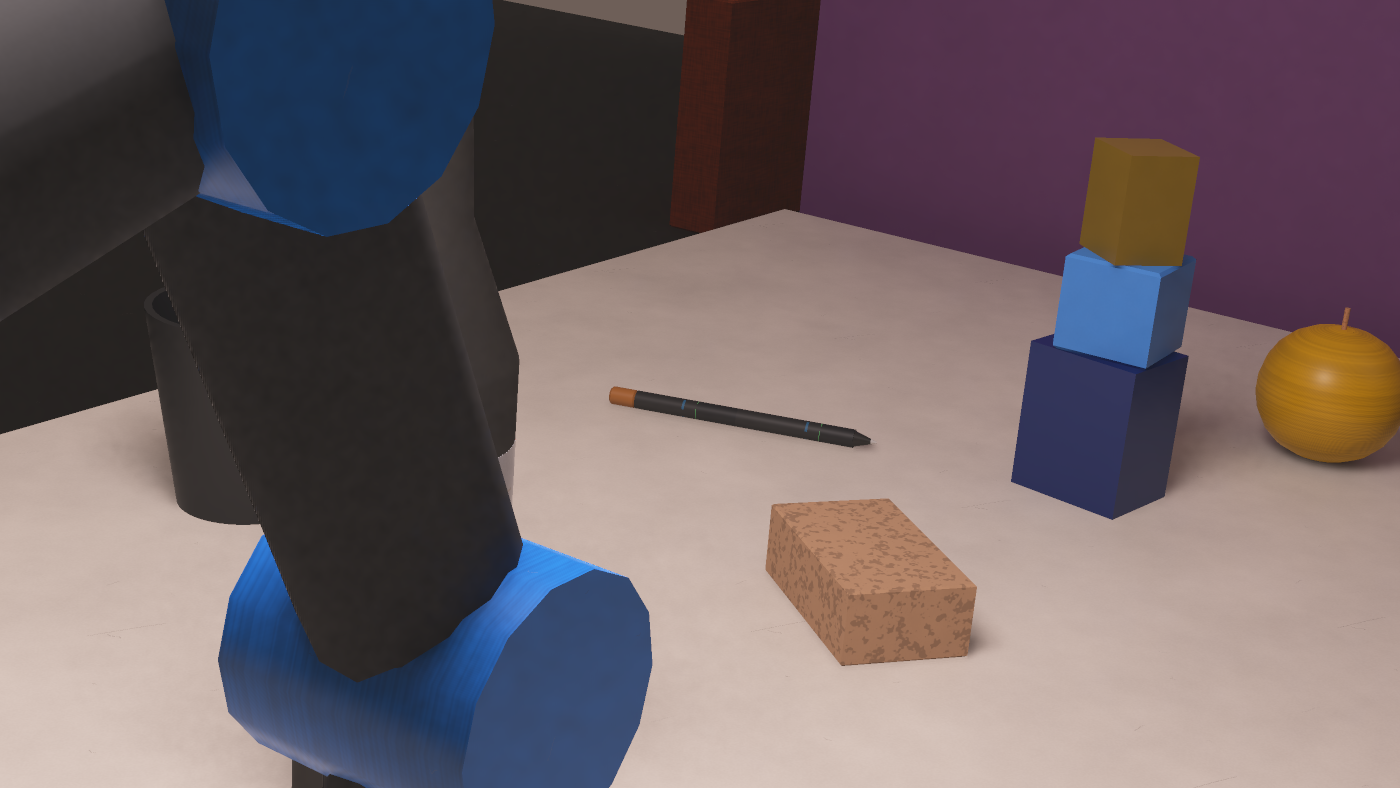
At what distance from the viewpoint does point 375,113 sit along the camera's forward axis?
30.0 centimetres

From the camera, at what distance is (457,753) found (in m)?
0.365

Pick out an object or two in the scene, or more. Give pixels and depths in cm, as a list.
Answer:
- pen [738,417]: 89.7 cm

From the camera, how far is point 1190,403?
38.87 inches

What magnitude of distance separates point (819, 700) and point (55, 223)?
0.437 m

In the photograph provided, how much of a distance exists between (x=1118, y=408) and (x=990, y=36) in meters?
0.473

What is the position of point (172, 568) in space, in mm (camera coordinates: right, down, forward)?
(-192, 64, 714)

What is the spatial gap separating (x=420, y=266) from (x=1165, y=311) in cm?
53.9

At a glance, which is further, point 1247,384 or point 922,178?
point 922,178

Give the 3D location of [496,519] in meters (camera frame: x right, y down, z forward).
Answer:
(-0.039, 0.024, 0.372)

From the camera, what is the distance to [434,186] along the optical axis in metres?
0.506

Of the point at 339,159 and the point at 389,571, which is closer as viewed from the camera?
the point at 339,159

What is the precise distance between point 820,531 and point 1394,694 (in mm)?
212

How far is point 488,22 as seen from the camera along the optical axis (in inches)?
12.46

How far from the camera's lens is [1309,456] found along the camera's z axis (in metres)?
0.910

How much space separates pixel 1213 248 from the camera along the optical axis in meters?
1.180

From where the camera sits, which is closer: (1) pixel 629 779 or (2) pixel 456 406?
(2) pixel 456 406

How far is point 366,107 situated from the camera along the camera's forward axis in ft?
0.978
